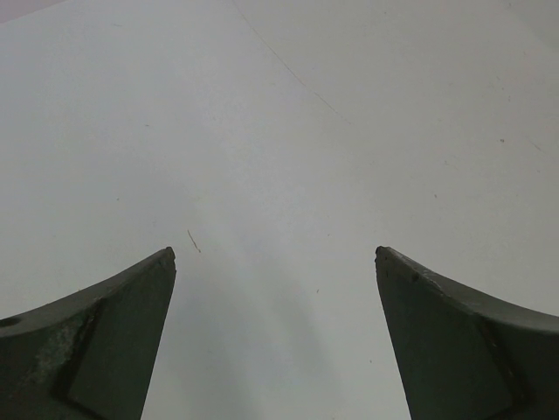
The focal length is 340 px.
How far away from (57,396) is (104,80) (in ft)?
1.349

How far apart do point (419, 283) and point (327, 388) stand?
0.207 metres

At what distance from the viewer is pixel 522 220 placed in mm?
327

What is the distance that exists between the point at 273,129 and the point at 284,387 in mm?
249

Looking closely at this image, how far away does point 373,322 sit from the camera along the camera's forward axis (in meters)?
0.296

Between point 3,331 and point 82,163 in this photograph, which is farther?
point 82,163

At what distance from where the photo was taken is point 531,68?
1.290 feet

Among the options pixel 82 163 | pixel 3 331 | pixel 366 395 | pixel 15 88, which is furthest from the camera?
pixel 15 88

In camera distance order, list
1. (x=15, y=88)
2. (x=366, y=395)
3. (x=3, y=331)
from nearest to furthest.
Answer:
(x=3, y=331), (x=366, y=395), (x=15, y=88)

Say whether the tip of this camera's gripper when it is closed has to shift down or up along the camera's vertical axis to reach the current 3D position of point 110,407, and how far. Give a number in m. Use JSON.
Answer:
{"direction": "down", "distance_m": 0.036}

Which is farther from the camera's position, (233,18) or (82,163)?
(233,18)

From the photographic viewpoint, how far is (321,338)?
29.2cm

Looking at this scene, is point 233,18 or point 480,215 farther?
point 233,18

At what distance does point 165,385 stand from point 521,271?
330mm

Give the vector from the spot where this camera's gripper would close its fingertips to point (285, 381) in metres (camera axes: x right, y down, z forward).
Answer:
(0.004, 0.122, 0.131)

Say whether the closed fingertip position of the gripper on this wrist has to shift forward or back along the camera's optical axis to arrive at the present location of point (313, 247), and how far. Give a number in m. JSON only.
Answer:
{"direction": "forward", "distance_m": 0.172}

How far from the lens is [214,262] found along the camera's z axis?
1.040ft

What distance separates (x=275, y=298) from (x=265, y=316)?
0.018 meters

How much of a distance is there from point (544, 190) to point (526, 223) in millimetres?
44

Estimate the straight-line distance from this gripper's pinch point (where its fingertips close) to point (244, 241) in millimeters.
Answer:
178

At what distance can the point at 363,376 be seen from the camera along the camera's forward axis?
28.1 centimetres

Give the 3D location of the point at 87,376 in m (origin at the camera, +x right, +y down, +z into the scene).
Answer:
(-0.047, 0.040, 0.082)

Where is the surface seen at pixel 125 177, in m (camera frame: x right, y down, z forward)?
(-0.162, -0.036, 0.350)

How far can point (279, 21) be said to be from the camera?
1.402 ft

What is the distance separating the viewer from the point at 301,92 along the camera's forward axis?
387 mm

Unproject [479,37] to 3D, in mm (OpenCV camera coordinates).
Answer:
(241, -214, 412)

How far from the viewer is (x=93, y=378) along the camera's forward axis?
8.4 centimetres
